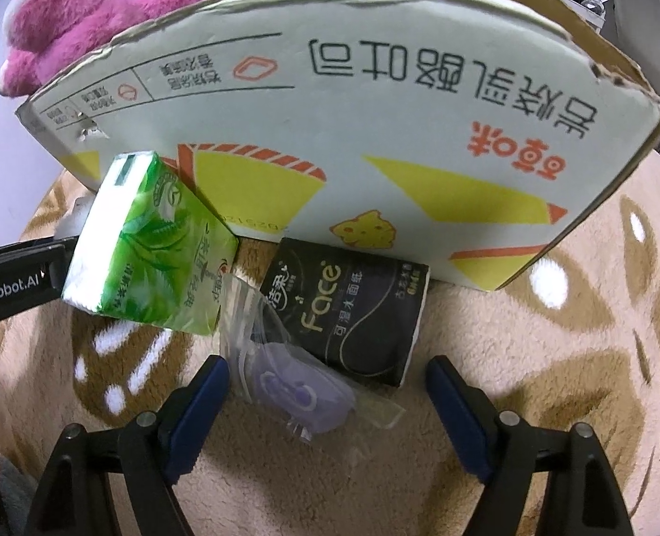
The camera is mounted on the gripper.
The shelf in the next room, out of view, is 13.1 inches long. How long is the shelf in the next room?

The shelf is 13.1 inches long.

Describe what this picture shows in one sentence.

A gripper with two dark blue-padded jaws is over a brown patterned blanket, facing a green pack, a black pack and a small clear bag with a pale purple item, all in front of a white and yellow cardboard box.

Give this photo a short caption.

Gripper reaching towards small packets

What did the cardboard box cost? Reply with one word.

Unknown

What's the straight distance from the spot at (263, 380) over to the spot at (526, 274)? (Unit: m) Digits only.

0.133

